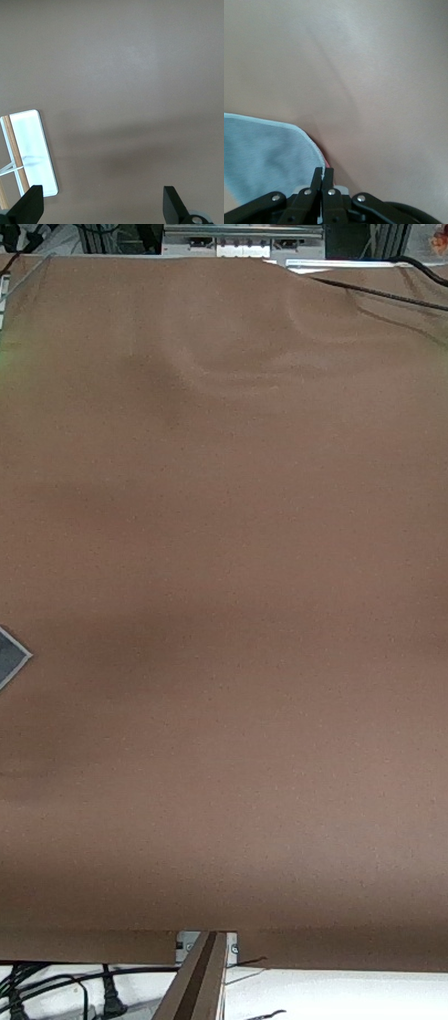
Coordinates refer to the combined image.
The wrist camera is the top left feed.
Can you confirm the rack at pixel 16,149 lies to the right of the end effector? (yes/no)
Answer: no
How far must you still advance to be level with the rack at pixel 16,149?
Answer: 10.7 inches forward.
